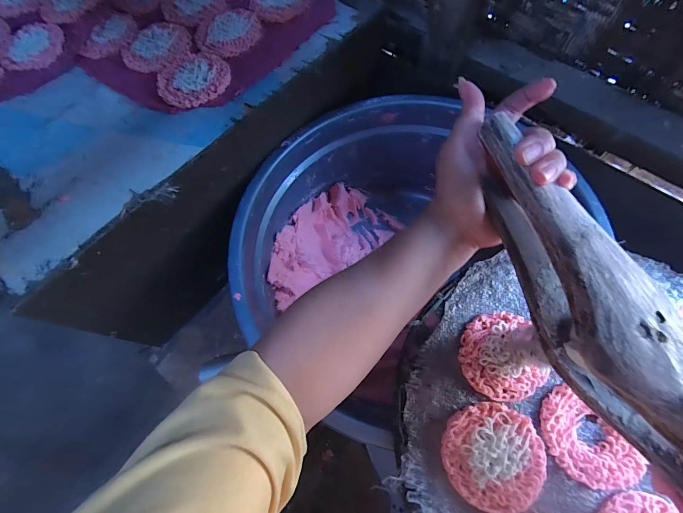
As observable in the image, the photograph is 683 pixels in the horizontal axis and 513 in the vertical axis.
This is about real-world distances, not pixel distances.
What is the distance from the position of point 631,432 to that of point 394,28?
0.620m

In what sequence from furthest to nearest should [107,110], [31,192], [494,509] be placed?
[107,110] → [31,192] → [494,509]

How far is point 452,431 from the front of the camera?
10.93 inches

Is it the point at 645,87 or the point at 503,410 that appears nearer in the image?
the point at 503,410

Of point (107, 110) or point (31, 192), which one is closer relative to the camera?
point (31, 192)

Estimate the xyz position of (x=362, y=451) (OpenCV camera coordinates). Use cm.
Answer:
(2.8, 26.3, 44.0)

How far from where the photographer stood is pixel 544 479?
0.262 meters

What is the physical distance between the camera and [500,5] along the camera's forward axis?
50.4 centimetres

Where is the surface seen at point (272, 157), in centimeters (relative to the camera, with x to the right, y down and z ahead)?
(-8.6, -12.3, 40.5)

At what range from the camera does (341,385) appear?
22.7 cm

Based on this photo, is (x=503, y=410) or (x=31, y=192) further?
(x=31, y=192)

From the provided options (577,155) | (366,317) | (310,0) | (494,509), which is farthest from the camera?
(577,155)

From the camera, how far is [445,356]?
306mm

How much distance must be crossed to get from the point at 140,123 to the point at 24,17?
25.0 centimetres

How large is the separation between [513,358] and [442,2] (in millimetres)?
438

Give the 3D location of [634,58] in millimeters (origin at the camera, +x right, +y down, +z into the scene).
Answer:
(400, -270, 445)

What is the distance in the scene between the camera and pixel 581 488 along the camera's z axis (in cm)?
26.5

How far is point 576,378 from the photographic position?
0.691ft

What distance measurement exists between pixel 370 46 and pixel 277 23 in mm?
129

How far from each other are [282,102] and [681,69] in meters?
0.515

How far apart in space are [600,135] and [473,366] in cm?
39.9

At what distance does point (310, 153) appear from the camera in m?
0.442

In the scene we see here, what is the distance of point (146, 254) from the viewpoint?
363 millimetres
